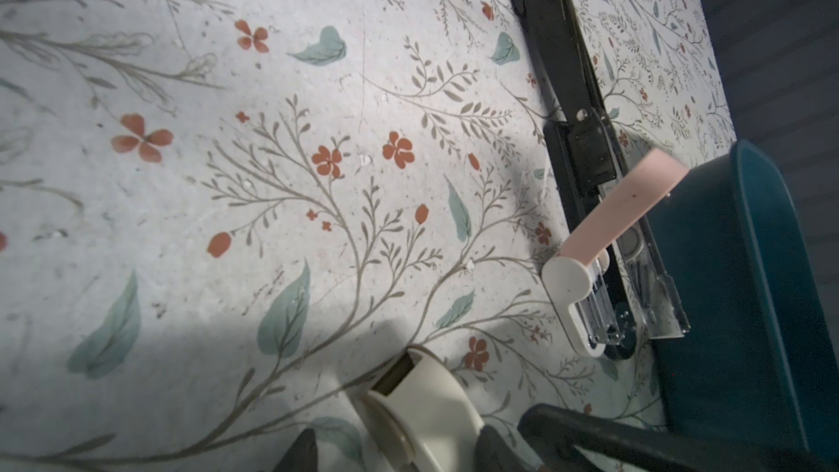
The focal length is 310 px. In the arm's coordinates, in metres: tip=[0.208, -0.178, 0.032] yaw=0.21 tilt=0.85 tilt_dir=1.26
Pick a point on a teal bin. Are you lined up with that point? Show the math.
Teal bin: pixel (751, 372)
Where the gripper would land, going straight down: (393, 447)
Gap right in the picture: about 0.242 m
Gap up in the picture: about 0.014 m
Picture right, in the arm's axes = (cos(yaw), sin(yaw)) = (cos(0.21), sin(0.21)) = (0.978, 0.208)
Picture up, in the arm's axes = (-sin(yaw), cos(yaw)) = (-0.208, 0.978)
Move = gap right * picture right + gap up * picture up = 0.242 * (0.978, 0.208) + 0.014 * (-0.208, 0.978) = (0.234, 0.064) m
Goal = tip + move = (0.208, -0.178) + (0.234, 0.064) = (0.442, -0.114) m
Length of the move = sqrt(0.234^2 + 0.064^2) = 0.243 m
Lined up (within 0.02 m)? 0.243 >= 0.02, so no
